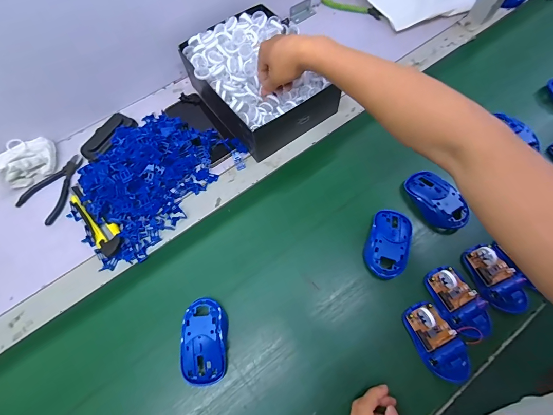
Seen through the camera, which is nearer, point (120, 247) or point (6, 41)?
point (120, 247)

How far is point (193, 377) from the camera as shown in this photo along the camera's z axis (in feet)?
1.219

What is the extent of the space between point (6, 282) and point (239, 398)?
39.2cm

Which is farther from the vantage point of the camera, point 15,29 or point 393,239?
point 15,29

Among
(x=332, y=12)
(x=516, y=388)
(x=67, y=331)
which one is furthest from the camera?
(x=332, y=12)

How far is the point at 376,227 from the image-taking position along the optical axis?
43.9 centimetres

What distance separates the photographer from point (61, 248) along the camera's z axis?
45.1cm

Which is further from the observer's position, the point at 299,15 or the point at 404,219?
the point at 299,15

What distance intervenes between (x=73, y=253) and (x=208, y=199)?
0.221 metres

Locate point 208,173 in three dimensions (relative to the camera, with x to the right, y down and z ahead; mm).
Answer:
(-117, -58, 497)

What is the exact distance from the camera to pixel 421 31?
1.956ft

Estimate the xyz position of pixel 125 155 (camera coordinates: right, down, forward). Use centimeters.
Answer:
(-24.5, -8.5, 46.8)

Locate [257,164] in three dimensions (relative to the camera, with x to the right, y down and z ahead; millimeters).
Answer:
(-34, -76, 507)

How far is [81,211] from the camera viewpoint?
470 mm

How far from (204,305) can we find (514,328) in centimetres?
41.6

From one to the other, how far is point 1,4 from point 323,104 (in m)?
0.717

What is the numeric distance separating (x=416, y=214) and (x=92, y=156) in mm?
561

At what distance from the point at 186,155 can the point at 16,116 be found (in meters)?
0.510

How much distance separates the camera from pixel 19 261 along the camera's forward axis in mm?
449

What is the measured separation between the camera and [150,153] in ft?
1.547

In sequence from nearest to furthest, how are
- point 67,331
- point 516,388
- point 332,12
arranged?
point 516,388 < point 67,331 < point 332,12

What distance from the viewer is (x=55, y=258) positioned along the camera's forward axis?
450 millimetres

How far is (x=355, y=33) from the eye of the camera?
2.080ft
